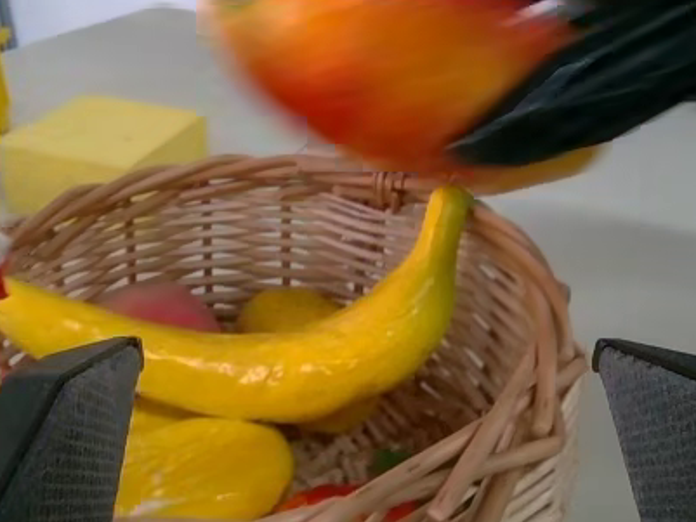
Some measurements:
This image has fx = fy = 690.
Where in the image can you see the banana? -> 275,358
